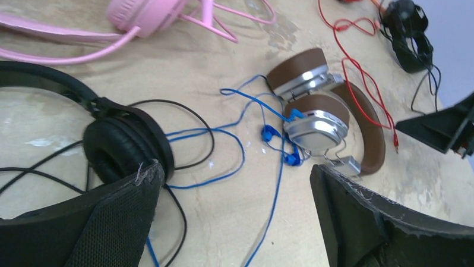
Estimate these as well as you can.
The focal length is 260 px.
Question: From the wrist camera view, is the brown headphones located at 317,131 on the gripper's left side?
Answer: No

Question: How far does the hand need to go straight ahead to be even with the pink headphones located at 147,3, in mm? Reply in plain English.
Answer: The along-axis distance from the fingertips to the pink headphones located at 147,3 works out to 130 millimeters.

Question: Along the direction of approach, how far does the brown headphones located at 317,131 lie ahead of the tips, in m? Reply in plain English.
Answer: The along-axis distance from the fingertips to the brown headphones located at 317,131 works out to 0.11 meters.

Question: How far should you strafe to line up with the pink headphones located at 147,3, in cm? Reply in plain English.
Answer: The lateral move that lines the hand up with the pink headphones located at 147,3 is 8 centimeters left.

